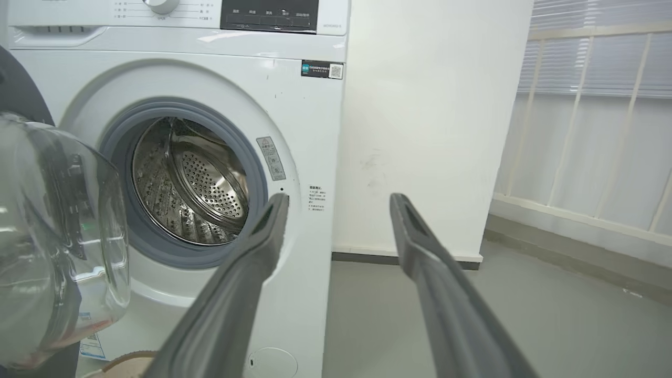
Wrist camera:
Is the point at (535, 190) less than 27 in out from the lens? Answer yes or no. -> no
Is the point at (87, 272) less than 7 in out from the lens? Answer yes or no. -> no
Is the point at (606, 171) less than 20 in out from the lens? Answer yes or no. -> no
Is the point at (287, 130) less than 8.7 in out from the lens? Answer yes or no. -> no
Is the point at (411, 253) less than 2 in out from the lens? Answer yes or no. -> no
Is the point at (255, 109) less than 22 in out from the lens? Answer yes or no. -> yes
